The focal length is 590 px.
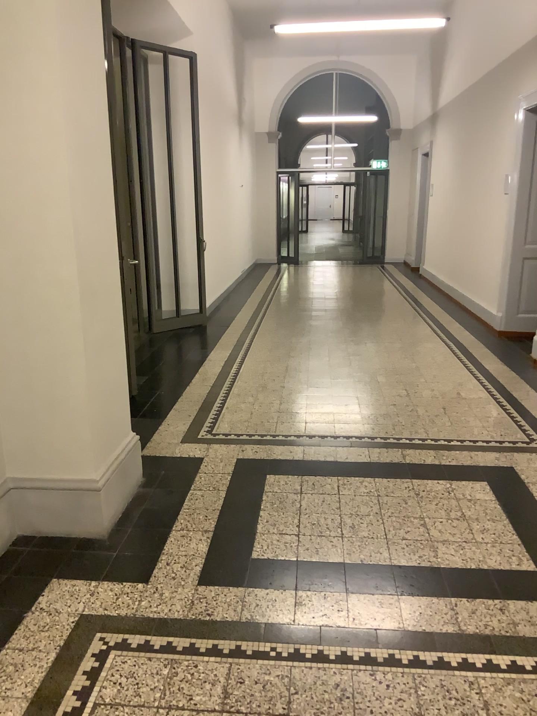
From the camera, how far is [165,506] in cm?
302

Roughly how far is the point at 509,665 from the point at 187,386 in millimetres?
3309

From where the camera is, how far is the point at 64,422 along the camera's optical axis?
8.79 feet

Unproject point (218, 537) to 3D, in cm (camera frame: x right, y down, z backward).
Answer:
(-23, 86, -275)

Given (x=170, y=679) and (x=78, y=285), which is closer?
(x=170, y=679)

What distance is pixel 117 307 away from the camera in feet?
9.64

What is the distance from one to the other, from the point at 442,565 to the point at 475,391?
2399 millimetres

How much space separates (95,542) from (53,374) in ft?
2.58

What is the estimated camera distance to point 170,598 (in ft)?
7.59

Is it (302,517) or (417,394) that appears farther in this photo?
(417,394)

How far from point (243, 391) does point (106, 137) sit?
94.4 inches

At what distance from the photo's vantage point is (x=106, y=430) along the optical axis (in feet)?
9.63

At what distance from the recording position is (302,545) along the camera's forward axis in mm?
2678

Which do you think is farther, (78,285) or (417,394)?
(417,394)

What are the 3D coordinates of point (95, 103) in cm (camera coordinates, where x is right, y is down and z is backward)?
(-77, -110, -266)

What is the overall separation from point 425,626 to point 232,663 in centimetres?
71

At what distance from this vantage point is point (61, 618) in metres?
2.20

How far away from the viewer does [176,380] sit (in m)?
4.95

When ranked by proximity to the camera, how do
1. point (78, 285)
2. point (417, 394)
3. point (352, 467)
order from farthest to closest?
point (417, 394) > point (352, 467) > point (78, 285)

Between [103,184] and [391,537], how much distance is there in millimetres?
2103

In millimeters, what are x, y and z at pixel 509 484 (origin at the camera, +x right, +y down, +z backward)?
(1302, 720, -3201)

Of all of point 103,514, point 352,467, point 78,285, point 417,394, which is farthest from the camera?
point 417,394

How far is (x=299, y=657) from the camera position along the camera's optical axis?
201 cm
